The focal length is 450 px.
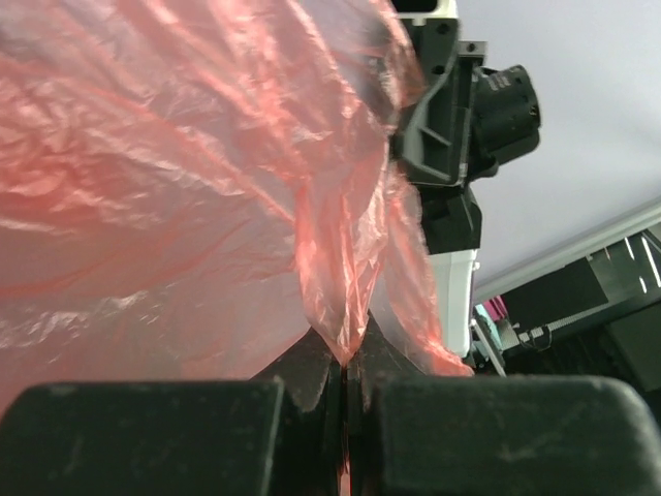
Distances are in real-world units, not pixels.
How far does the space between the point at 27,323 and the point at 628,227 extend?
886 millimetres

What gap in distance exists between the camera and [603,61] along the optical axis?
0.647 m

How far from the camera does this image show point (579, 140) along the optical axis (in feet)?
2.335

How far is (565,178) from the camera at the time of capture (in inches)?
29.43

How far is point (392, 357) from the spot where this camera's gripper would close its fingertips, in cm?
5.7

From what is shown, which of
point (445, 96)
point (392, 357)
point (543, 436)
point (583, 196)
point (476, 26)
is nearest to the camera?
point (543, 436)

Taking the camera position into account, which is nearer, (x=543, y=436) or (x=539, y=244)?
(x=543, y=436)

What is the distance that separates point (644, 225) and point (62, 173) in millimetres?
897

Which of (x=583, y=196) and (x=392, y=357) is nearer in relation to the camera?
(x=392, y=357)

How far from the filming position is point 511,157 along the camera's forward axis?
1.241ft

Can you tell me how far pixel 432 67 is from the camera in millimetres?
258

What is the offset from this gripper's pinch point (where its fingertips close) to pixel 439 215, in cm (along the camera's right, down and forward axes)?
(9.3, -4.8, 24.6)

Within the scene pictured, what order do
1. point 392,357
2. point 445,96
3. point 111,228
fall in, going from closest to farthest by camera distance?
point 392,357
point 111,228
point 445,96

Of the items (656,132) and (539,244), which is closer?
(656,132)

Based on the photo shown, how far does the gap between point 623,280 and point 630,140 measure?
462.1 cm

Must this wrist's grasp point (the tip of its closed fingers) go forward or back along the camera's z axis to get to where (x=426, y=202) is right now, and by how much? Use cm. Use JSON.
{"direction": "forward", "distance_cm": 24.1}

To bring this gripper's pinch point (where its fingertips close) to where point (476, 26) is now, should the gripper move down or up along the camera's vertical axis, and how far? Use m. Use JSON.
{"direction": "up", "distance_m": 0.340}

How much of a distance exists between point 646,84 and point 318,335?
78.8 cm

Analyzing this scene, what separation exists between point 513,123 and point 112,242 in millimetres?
316

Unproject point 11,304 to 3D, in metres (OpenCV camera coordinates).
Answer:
(-0.095, 0.017, 0.137)

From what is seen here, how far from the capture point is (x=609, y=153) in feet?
2.360

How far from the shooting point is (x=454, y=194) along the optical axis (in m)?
0.385

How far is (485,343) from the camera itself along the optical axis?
1.151 metres

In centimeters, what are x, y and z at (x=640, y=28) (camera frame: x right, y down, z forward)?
(45.1, -31.9, 62.2)

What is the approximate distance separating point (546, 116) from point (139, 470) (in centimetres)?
79.2

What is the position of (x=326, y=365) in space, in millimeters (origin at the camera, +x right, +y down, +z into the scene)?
(-1, 23, 87)

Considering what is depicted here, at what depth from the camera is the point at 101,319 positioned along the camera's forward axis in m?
0.144
